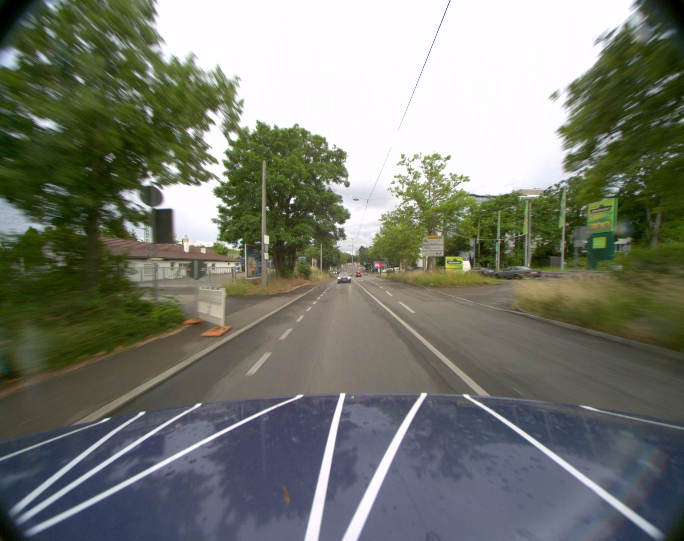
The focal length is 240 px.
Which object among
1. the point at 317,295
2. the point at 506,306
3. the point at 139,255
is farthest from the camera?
the point at 139,255

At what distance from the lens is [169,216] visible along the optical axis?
678cm

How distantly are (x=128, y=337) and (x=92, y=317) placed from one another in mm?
842

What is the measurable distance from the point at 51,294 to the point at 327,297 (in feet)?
36.8

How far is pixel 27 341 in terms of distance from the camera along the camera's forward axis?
405cm

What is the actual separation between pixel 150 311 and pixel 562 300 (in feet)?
37.4

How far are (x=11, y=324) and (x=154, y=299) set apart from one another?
275 centimetres

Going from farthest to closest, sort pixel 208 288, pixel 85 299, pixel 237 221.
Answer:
pixel 237 221 > pixel 208 288 > pixel 85 299

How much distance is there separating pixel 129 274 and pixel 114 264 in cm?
52

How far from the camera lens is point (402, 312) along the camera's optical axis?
920 centimetres

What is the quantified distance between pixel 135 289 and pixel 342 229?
1889 cm

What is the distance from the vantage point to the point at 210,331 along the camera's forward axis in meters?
6.81

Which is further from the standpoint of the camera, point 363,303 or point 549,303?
point 363,303

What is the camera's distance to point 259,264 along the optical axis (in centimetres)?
2102

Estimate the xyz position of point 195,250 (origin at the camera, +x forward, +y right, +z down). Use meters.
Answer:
(41.19, -25.40, -3.82)

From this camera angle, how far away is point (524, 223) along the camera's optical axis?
35.5 m

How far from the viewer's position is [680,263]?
6672 mm

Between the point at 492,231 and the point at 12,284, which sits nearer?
the point at 12,284

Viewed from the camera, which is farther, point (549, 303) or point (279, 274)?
point (279, 274)

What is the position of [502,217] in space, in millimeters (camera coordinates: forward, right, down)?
(37750, 25066, -8759)

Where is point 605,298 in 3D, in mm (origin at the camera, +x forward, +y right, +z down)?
(6249, 6822, 650)

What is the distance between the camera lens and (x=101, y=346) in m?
4.66

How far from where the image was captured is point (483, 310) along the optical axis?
9.68 meters
